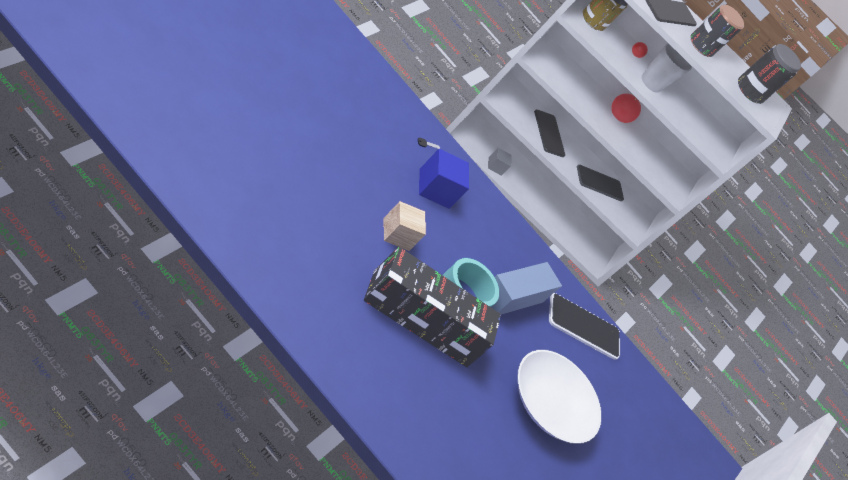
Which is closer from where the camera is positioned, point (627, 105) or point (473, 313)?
point (473, 313)

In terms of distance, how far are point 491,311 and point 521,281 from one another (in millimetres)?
138

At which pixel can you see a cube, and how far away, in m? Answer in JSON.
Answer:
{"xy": [444, 178], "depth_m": 2.243}

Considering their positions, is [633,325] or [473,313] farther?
[633,325]

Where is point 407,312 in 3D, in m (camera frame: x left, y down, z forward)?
(0.026, 0.113, 2.046)

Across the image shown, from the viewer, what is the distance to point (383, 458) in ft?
6.21

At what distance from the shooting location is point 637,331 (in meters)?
3.48

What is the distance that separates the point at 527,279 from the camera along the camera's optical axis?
7.297 feet

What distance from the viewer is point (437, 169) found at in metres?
2.25

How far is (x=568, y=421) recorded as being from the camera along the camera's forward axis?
2159 millimetres

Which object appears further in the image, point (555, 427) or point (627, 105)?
point (627, 105)

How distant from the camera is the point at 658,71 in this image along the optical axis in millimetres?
3173

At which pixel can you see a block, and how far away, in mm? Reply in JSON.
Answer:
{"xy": [404, 226], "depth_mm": 2131}

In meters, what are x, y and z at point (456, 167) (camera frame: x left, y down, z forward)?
(-0.056, -0.125, 2.274)

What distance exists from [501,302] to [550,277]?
0.12m

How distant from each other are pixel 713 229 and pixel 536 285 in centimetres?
190.2

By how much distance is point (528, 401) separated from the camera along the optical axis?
6.992ft

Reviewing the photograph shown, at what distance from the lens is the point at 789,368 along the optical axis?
380.2cm

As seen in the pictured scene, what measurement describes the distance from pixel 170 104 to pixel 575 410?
0.82 meters
